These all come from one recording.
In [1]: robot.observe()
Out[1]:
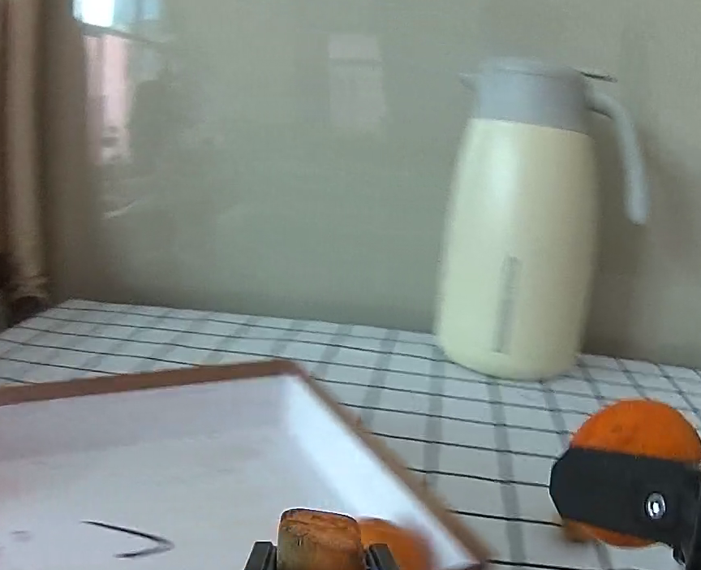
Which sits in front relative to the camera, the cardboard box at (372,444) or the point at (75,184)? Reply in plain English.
The cardboard box at (372,444) sits closer.

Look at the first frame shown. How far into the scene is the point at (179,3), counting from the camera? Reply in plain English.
62.7 cm or so.

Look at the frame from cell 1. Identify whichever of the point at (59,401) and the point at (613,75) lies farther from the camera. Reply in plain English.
Probably the point at (613,75).

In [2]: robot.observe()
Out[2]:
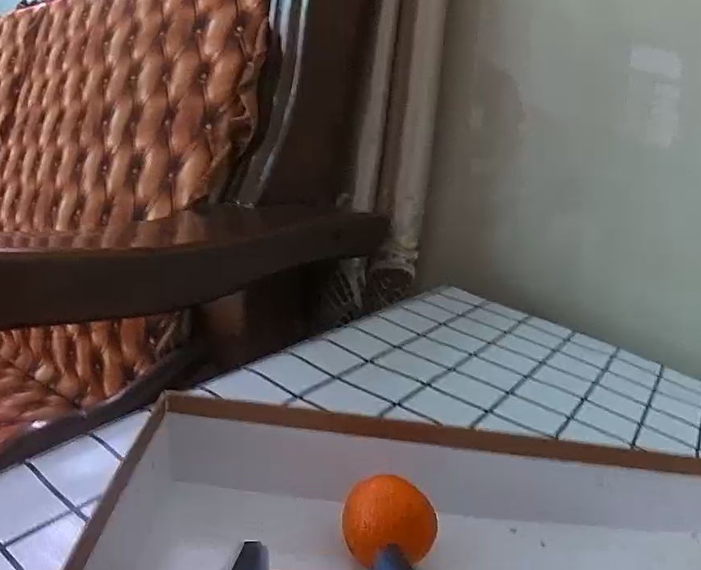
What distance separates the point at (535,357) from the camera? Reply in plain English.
Depth: 48.6 cm.

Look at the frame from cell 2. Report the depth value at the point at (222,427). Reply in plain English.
I'd say 25.0 cm.

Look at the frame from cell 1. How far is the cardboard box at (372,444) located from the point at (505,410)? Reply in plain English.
I'd say 18.8 cm.

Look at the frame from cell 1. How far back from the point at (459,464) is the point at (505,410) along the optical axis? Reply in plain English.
It's 8.5 cm deeper.

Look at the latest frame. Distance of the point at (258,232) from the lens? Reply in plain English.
Looks like 46.8 cm.

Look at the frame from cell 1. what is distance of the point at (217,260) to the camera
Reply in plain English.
It's 67.5 cm away.

